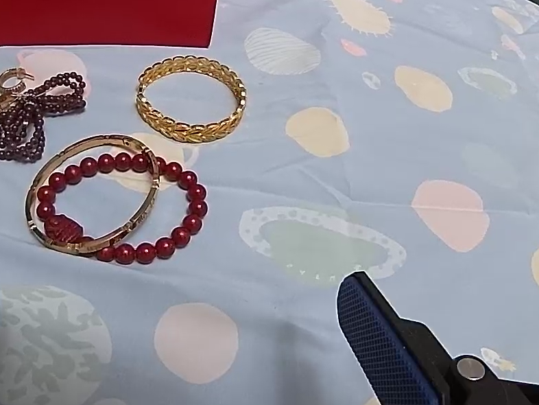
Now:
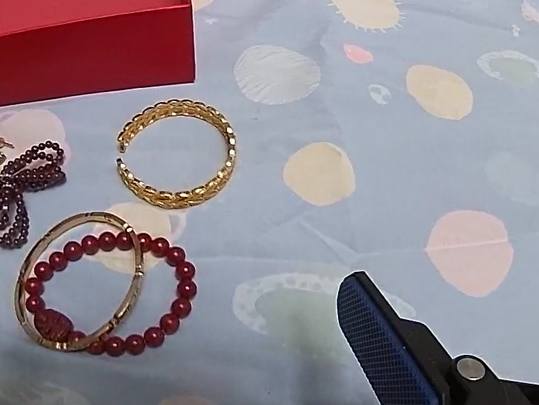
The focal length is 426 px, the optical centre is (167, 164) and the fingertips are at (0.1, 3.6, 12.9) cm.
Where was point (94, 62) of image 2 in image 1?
[119, 15]
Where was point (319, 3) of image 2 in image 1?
[322, 4]
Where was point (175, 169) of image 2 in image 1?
[189, 109]
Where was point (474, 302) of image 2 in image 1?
[456, 254]
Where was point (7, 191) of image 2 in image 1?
[29, 108]
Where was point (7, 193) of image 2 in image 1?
[28, 110]
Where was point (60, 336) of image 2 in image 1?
[70, 239]
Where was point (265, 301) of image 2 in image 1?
[269, 228]
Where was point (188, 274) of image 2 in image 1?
[199, 195]
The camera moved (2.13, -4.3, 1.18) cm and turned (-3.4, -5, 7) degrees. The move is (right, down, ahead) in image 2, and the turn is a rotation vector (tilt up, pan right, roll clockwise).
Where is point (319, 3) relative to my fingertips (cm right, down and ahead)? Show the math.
Match in image 1: (322, 4)
Lens distortion: too large to triangulate
Estimated depth ~ 25.7 cm
Right of the camera ~ 10.1 cm
Down from the camera ~ -10.7 cm
From the fingertips = (right, down, depth) - fingertips = (10.1, -10.7, 25.7) - (0.1, 3.6, 12.9) = (10.0, -14.3, 12.8) cm
Between the fingers? no
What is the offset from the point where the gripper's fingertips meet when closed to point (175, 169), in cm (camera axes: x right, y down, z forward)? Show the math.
Match in image 1: (189, 109)
Lens distortion: small
Corrected for the turn = (189, 109) rotated by (3.4, 5, -7) degrees = (218, 78)
Disparity in y = 78 - 169 = -91 px
Pixels from centre = 78 - 164 = -86 px
Depth = (focal length * move down - pixels from centre * move ahead) / disparity = (426 * (-4.3) - (-86) * 1.18) / (-91) = (-1831.8 - (-101.48)) / (-91) = -1730.32 / (-91) = 19.0 cm
Right of the camera = (x - centre x) * depth / focal length = (175 - 167) * 19.0 / 426 = 0.4 cm
Down from the camera = (y - centre y) * depth / focal length = (169 - 164) * 19.0 / 426 = 0.2 cm
From the fingertips = (right, down, depth) - fingertips = (0.4, 0.2, 19.0) - (0.1, 3.6, 12.9) = (0.3, -3.4, 6.1) cm
Between the fingers? no
